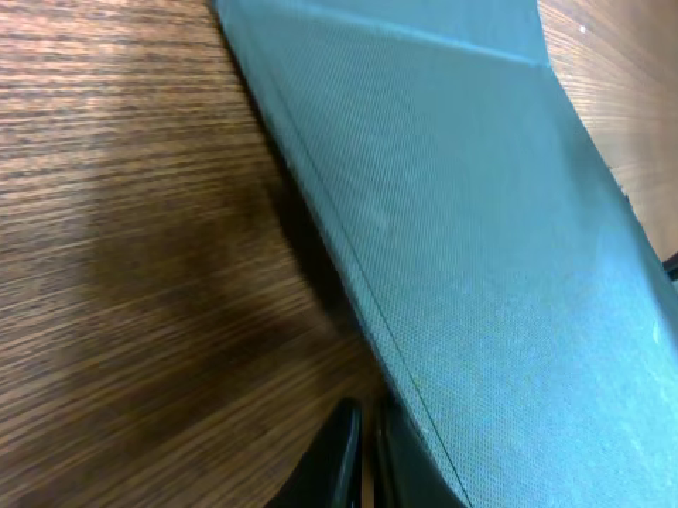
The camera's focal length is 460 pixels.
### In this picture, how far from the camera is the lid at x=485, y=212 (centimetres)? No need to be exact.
16 cm

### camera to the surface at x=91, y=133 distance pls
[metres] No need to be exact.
0.10 m

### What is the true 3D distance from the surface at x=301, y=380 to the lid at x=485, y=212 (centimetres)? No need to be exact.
8 cm

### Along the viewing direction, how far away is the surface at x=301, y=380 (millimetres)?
135 mm

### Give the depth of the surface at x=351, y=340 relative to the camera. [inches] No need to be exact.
6 in

